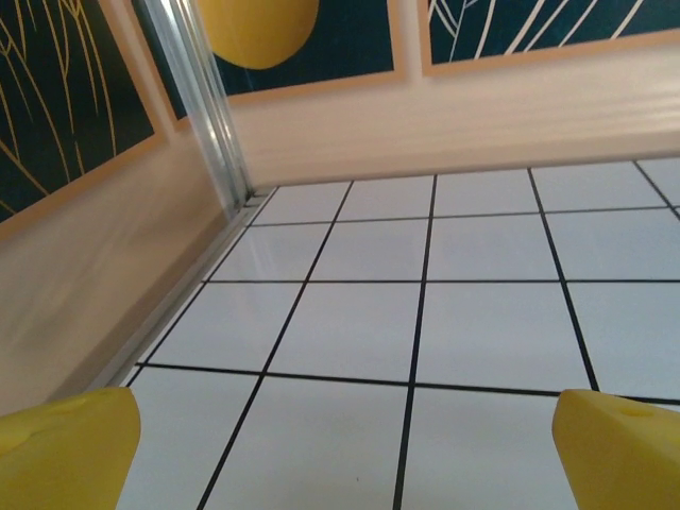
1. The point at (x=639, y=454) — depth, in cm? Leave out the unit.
7.0
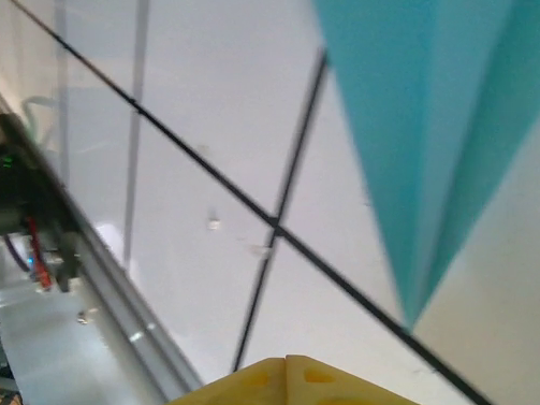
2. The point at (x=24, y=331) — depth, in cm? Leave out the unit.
56.8
